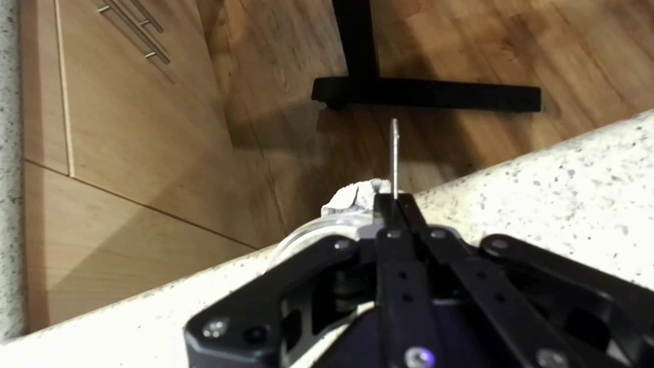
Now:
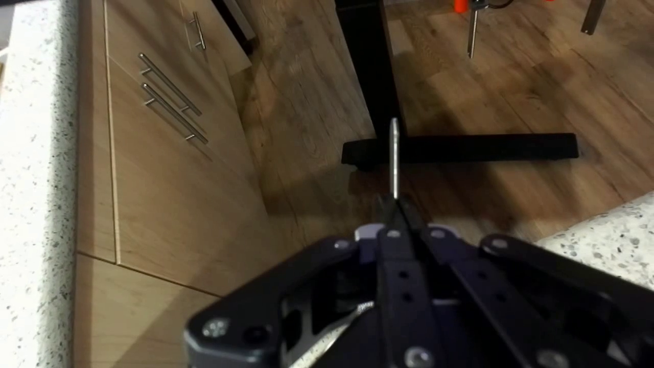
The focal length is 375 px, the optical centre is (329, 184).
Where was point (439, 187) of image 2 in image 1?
[406, 131]
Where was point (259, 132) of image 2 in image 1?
[227, 59]
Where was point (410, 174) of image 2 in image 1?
[379, 116]
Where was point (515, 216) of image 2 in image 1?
[474, 164]
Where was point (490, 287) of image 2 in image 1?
on the gripper
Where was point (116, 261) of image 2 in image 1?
[69, 174]
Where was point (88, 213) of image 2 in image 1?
[36, 121]
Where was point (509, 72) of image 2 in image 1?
[487, 19]
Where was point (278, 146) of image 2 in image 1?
[246, 77]
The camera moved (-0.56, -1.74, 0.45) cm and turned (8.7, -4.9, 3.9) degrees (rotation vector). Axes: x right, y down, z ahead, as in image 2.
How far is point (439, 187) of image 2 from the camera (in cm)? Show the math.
Same point in image 1: (406, 131)
Lens distortion: small
Without the rotation = (406, 131) rotated by (-8.7, 4.9, -3.9) degrees = (437, 182)
Parallax in y = 182 - 187 = -5 px, too small to triangulate
Depth ≈ 118.1 cm
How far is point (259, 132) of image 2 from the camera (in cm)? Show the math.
Same point in image 1: (227, 59)
Lens distortion: small
Without the rotation = (227, 59) rotated by (-8.7, 4.9, -3.9) degrees = (258, 127)
Parallax in y = 127 - 132 = -5 px, too small to triangulate
Depth ≈ 146.8 cm
